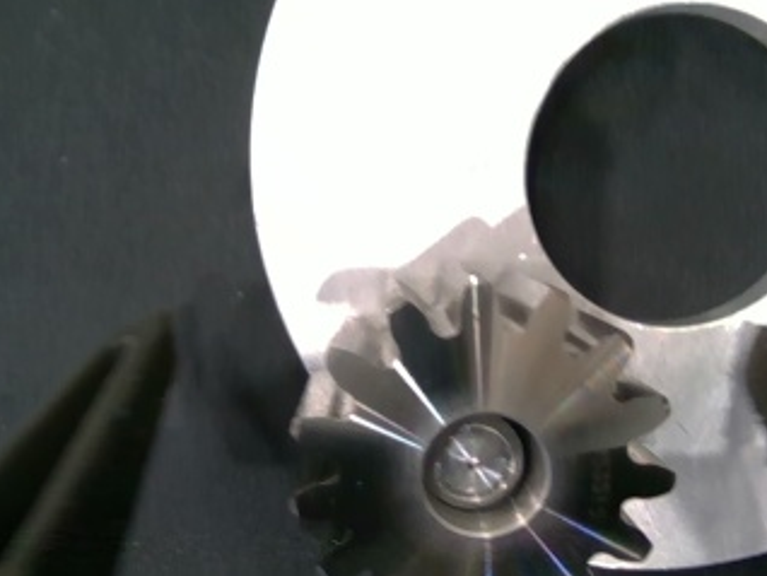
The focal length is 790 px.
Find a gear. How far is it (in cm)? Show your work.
Position in the image: (469, 432)
Edge pixels: (323, 541), (641, 389)
Size in the image = √((641 − 323)² + (541 − 389)²) = 352 px
Real size ≈ 4.6 cm
Depth = focal length × real size ÷ size in the image = 790 × 4.6 ÷ 352 = 10.3 cm
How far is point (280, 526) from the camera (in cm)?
14.8
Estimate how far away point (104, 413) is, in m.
0.098
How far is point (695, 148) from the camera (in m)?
0.134
